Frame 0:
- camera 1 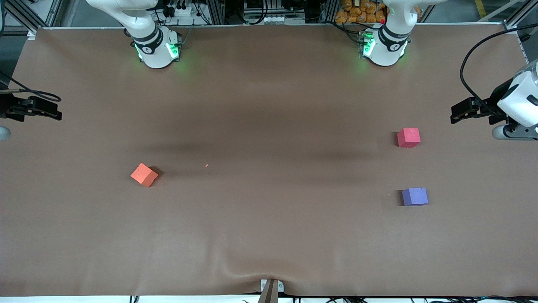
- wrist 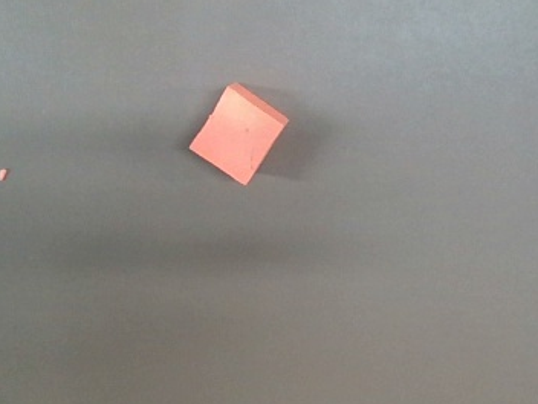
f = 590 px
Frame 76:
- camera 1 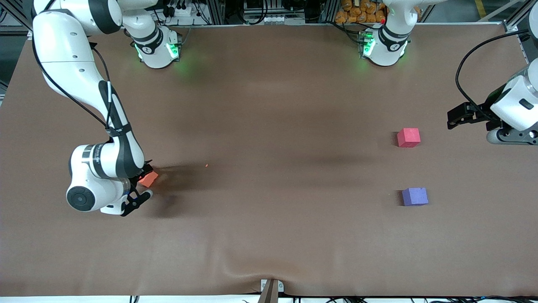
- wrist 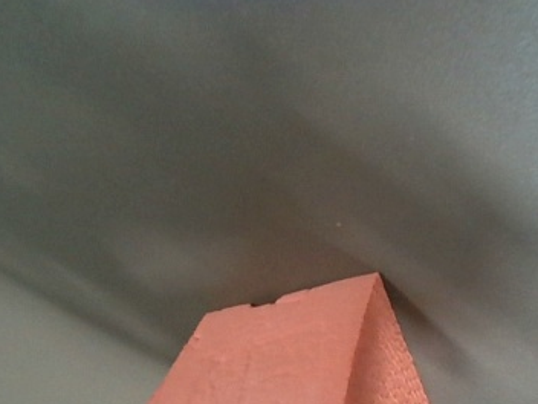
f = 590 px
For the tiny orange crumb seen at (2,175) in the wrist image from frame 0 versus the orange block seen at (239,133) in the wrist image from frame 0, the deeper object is the tiny orange crumb.
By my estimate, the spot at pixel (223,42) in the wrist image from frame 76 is 162 mm from the camera.
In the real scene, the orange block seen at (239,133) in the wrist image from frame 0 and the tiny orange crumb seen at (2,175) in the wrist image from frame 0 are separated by 255 mm, point to point.
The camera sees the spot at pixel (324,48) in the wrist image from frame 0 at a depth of 550 mm.
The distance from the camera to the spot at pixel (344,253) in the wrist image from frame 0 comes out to 592 mm.
